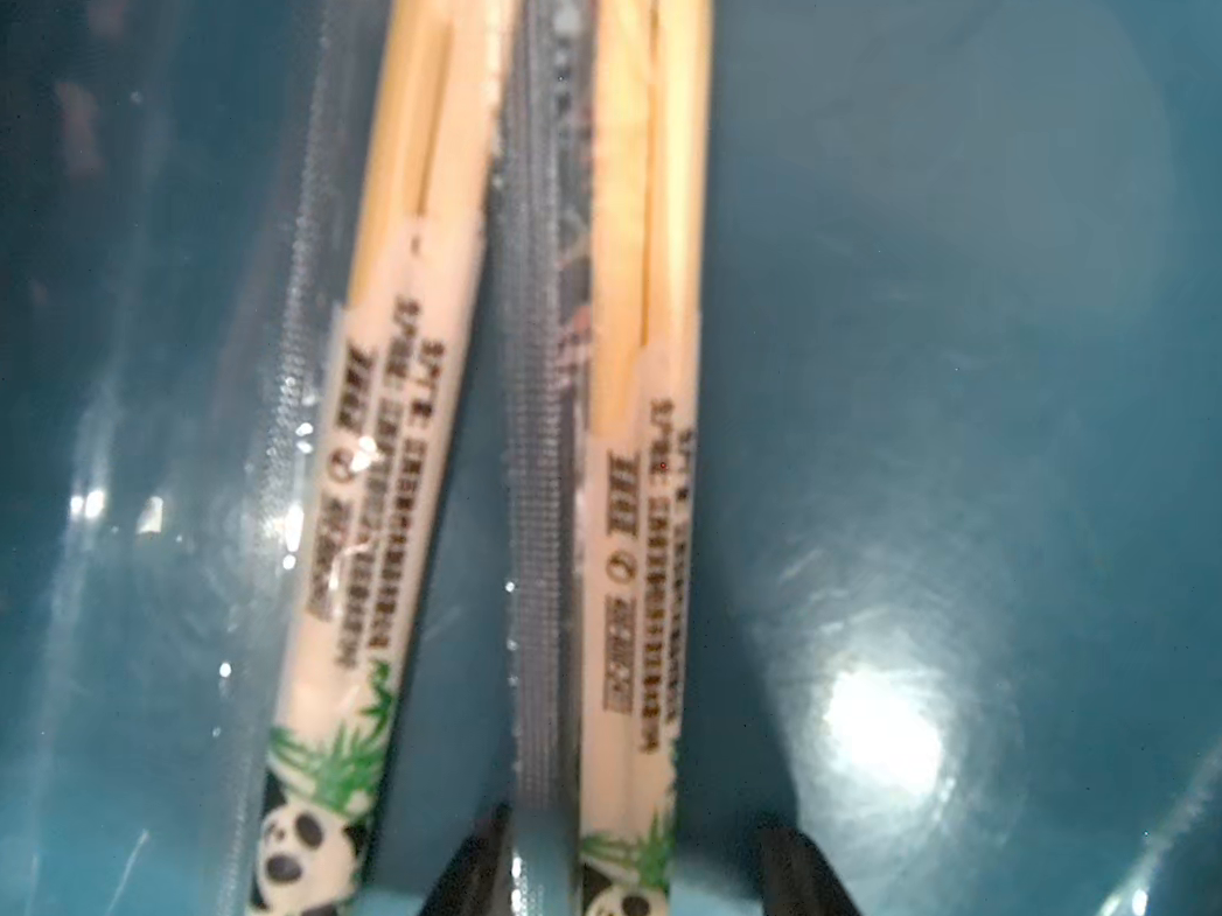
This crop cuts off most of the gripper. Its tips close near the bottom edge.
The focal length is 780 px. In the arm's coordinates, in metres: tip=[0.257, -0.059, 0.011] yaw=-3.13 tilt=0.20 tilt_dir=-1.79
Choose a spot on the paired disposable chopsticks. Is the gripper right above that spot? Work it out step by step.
Paired disposable chopsticks: at (649, 351)
Spot straight below the gripper: (629, 878)
Offset right in the picture ≈ 0.002 m
Offset up in the picture ≈ 0.062 m
Picture right, in the arm's axes = (cos(yaw), sin(yaw)) = (cos(-3.13), sin(-3.13)) = (-1.000, -0.012)
Picture up, in the arm's axes = (-sin(yaw), cos(yaw)) = (0.012, -1.000)
Move = offset right × picture right + offset up × picture up = 0.002 × (-1.000, -0.012) + 0.062 × (0.012, -1.000) = (-0.001, -0.062) m
New position = tip + move = (0.257, -0.059) + (-0.001, -0.062) = (0.256, -0.121) m
Length of the move = √((-0.001)² + (-0.062)²) = 0.062 m
Lined up (within 0.02 m)? 0.062 ≥ 0.02, so no
